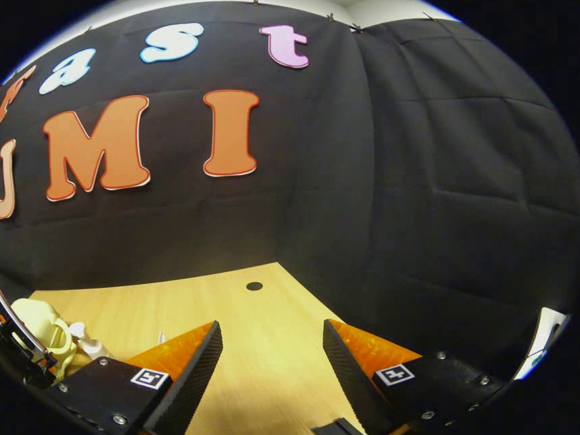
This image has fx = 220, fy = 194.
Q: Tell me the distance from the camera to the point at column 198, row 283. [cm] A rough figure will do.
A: 63 cm or so.
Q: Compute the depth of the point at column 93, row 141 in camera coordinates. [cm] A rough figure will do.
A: Maybe 38 cm.
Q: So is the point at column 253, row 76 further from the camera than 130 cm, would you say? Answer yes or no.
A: No
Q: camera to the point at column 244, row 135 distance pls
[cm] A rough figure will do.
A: It's roughly 62 cm from the lens.
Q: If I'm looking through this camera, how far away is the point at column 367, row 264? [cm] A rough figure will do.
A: 78 cm, roughly.
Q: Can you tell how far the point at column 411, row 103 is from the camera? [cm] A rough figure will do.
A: About 56 cm.
